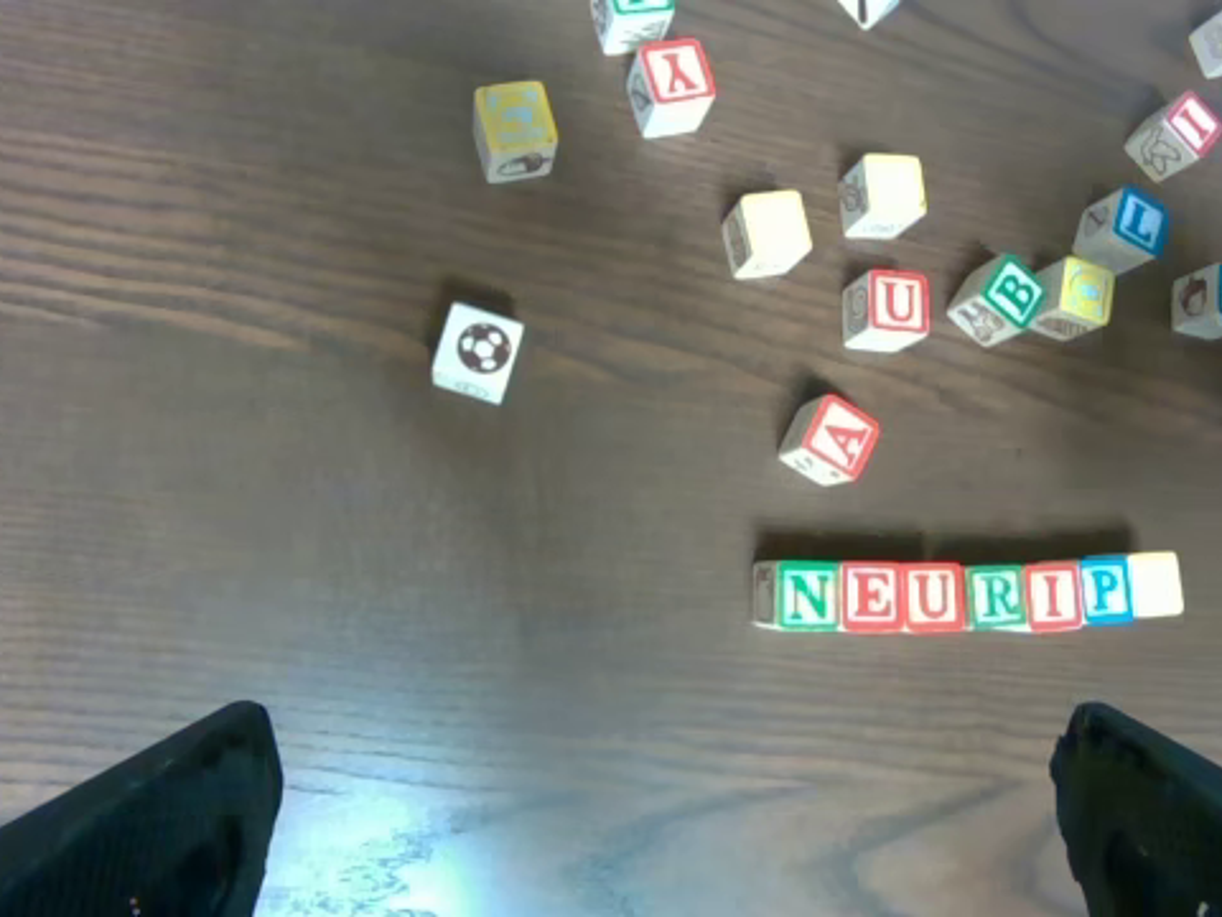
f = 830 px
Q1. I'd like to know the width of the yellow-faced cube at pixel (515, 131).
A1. It's about 3.4 centimeters across.

